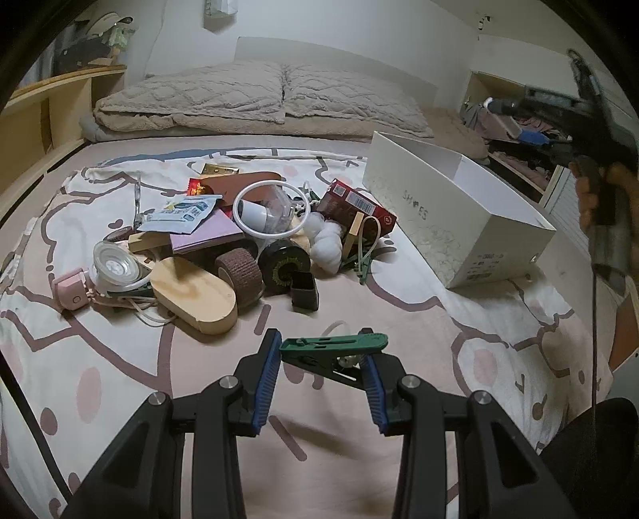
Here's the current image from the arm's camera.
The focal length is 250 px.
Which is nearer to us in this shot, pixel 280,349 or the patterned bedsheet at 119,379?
pixel 280,349
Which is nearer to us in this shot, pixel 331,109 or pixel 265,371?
pixel 265,371
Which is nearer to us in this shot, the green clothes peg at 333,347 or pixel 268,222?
the green clothes peg at 333,347
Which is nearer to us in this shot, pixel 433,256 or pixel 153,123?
pixel 433,256
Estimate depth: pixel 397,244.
approx. 32.8 centimeters
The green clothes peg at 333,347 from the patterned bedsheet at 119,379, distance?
approx. 17.0 centimeters
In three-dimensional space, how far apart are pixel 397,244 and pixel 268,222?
approx. 18.3 centimeters
